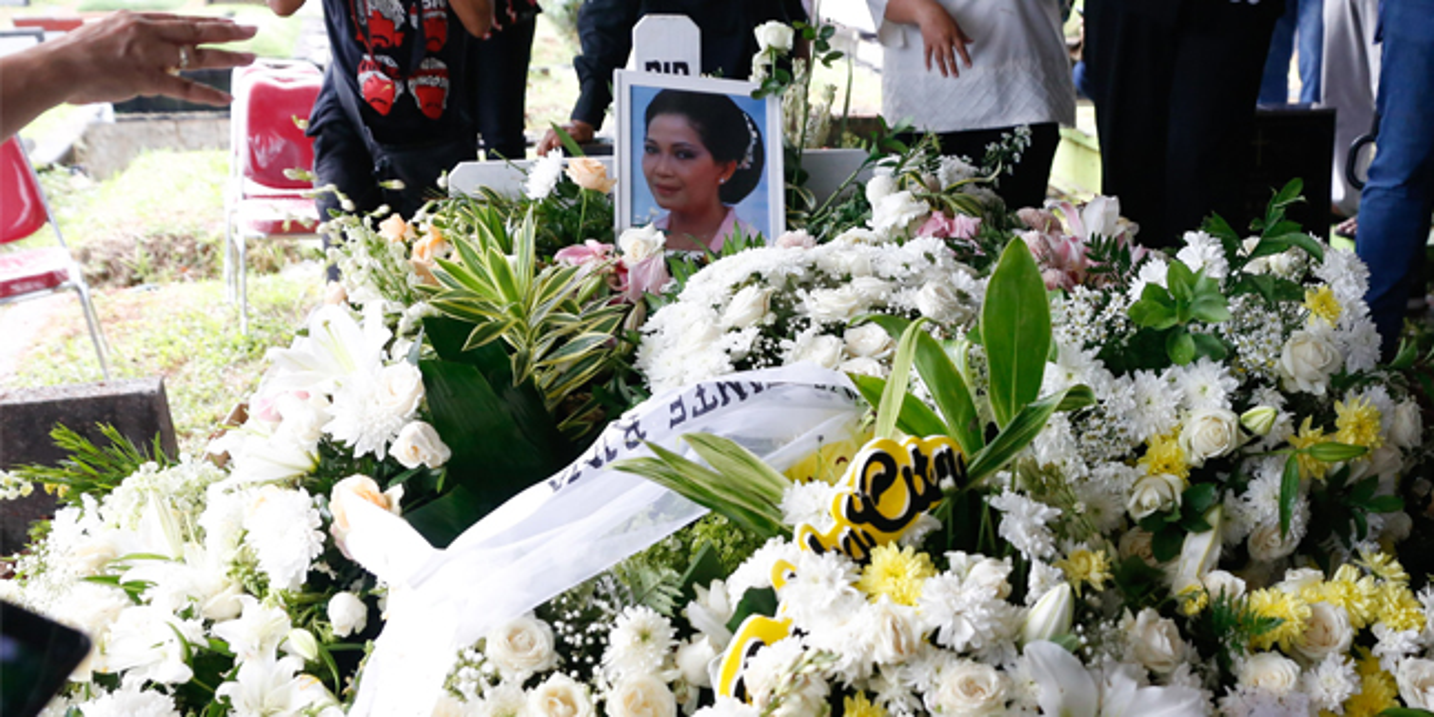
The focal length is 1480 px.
Width of the green leaf at (x=1015, y=331) please. Answer in feet. Answer: 0.3ft.
I need to know which of the green leaf at (x=1015, y=331) and the framed portrait photograph is farther from the camera. Answer: The framed portrait photograph.
What is the longest measurement of the green leaf at (x=1015, y=331)? Answer in feet. Answer: 0.9ft.
